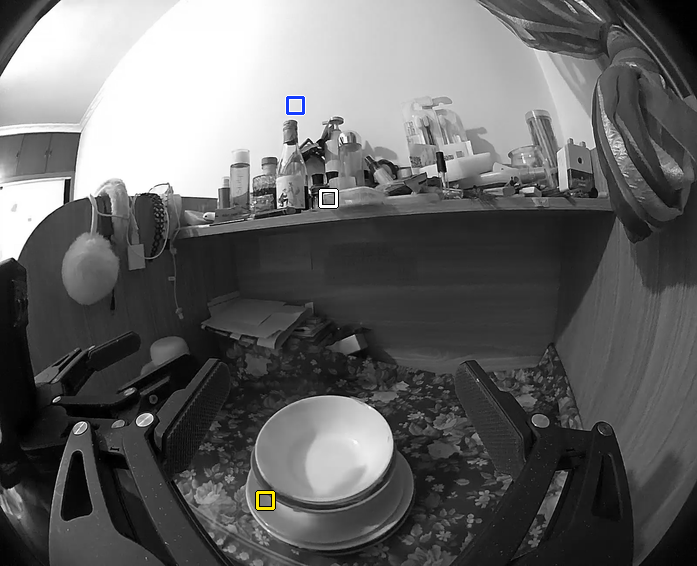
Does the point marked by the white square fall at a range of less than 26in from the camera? Yes.
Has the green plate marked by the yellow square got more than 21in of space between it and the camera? No.
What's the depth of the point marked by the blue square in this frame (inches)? Approx. 22.0in.
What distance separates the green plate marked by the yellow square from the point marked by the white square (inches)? Approx. 14.6in.
